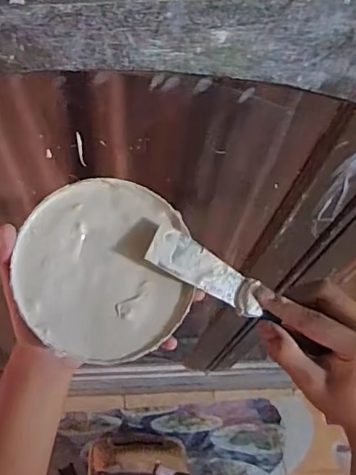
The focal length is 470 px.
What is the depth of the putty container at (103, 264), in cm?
39.1
